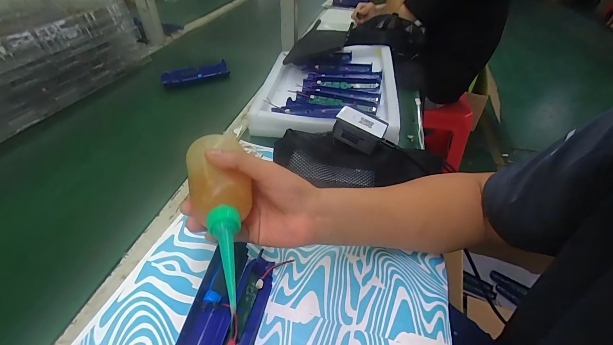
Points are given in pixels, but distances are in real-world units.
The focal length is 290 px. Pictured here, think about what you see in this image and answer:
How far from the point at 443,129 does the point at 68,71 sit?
1.320 meters

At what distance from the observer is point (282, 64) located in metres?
0.713

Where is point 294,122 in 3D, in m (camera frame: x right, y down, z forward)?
(-0.023, -0.093, 0.549)

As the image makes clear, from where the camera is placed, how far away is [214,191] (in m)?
0.273

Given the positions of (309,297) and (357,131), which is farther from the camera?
(357,131)

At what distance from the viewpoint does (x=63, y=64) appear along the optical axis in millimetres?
652

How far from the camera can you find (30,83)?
1.957 ft

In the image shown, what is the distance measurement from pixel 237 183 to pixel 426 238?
0.235 m

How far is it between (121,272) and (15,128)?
1.468 ft

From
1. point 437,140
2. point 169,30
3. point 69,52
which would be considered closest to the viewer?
point 69,52

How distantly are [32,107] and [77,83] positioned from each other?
0.386 feet

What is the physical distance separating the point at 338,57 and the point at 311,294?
606 millimetres

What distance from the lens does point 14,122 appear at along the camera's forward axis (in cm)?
57.0

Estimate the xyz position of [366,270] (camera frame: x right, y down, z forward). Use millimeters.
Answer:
(75, 123, 370)

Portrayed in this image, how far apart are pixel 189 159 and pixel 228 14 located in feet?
3.867

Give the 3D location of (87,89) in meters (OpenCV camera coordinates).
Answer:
(-0.523, -0.198, 0.703)

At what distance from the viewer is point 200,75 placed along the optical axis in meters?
0.780

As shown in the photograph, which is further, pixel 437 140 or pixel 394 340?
pixel 437 140

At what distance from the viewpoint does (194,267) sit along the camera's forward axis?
14.44 inches

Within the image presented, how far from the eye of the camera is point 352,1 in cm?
157.2

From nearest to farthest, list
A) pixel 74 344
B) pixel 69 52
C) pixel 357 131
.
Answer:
pixel 74 344, pixel 357 131, pixel 69 52

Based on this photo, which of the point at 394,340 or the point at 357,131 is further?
the point at 357,131

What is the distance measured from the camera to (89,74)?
0.710m
